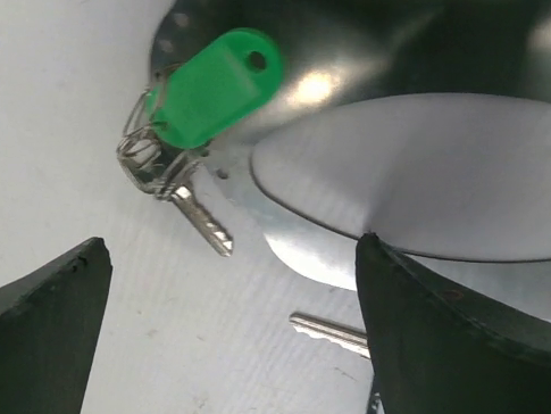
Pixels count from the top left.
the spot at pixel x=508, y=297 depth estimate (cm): 15.2
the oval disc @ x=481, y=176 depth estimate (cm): 13.6
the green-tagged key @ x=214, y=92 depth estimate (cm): 13.6
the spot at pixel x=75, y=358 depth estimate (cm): 11.4
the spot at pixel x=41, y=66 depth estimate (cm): 16.0
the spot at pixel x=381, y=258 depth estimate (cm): 12.6
